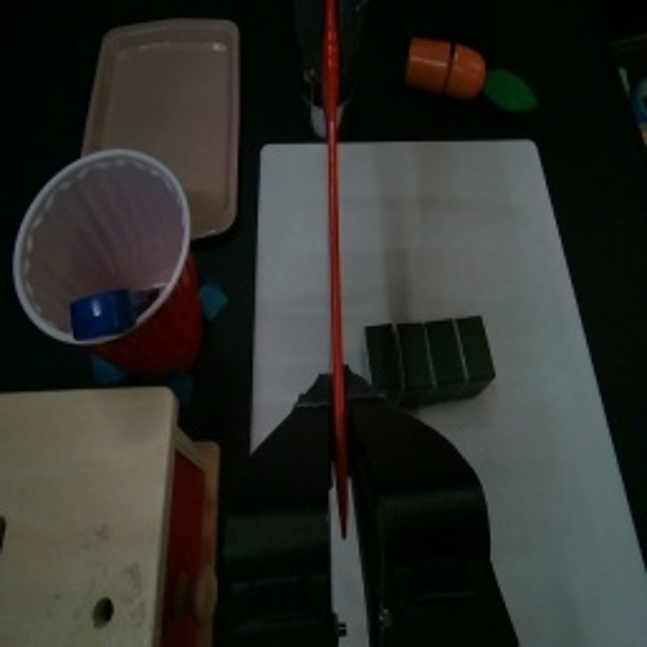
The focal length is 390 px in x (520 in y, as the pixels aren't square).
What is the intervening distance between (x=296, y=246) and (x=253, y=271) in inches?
1.57

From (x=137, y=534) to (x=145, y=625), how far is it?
0.030 metres

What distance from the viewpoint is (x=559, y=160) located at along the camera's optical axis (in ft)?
1.212

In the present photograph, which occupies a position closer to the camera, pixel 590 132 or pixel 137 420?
pixel 137 420

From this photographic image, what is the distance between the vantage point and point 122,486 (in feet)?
0.626

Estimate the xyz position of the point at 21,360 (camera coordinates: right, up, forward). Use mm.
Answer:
(-241, -18, 307)

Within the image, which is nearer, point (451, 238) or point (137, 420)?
point (137, 420)

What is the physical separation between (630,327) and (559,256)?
6.8cm

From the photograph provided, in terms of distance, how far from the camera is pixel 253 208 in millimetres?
349

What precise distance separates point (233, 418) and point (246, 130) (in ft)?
0.706

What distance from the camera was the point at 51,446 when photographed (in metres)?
0.198

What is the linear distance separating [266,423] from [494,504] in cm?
16.6

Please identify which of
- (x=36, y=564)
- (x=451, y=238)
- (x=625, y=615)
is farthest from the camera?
(x=451, y=238)

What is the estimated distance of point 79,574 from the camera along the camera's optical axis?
0.179 metres

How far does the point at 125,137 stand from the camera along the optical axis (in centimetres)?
37.4

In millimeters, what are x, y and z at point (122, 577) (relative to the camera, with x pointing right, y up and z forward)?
(-93, -86, 178)

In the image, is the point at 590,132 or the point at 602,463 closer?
the point at 602,463

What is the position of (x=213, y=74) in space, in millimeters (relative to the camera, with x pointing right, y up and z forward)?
(-114, 198, 400)

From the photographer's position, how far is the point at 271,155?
1.199 ft

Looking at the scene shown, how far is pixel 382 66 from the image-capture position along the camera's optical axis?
1.344 ft

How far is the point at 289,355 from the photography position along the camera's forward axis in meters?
0.304

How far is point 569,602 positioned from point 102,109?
0.496m

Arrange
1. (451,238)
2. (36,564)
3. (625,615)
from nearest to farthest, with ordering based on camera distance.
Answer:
(36,564) → (625,615) → (451,238)
